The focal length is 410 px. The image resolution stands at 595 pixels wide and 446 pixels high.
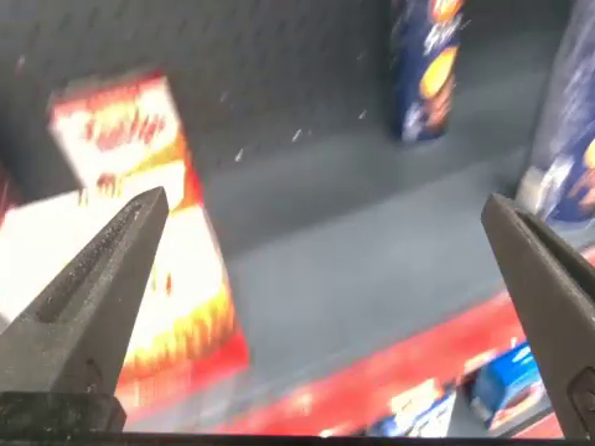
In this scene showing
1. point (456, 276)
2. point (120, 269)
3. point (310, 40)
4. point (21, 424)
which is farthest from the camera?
point (310, 40)

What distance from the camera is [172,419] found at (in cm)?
25.5

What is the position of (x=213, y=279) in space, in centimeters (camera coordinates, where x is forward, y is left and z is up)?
(23.1, 4.8, -3.3)

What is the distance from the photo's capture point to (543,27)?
22.47 inches

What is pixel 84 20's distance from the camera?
1.098 ft

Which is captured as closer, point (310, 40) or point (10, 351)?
point (10, 351)

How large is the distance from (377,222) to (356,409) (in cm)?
16.5

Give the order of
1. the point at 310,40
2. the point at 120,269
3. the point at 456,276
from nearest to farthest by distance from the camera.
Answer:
the point at 120,269 → the point at 456,276 → the point at 310,40

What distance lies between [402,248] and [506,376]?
1.079 ft

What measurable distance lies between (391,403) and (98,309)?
10.08 inches

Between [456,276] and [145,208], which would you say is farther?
[456,276]

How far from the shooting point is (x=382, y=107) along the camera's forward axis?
530mm

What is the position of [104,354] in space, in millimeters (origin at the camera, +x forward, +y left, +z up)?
(84, 41, -28)

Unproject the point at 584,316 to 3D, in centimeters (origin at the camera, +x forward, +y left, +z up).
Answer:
(8.1, -5.8, -1.9)

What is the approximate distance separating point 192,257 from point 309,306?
118 mm

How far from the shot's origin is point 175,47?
381 millimetres

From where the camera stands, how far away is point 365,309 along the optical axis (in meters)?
0.303

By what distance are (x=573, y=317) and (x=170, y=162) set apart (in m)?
0.353

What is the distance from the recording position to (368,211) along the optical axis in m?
0.387

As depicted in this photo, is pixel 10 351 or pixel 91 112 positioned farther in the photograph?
pixel 91 112

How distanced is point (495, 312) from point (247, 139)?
31.1cm

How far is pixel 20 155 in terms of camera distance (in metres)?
0.368

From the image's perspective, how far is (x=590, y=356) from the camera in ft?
0.257
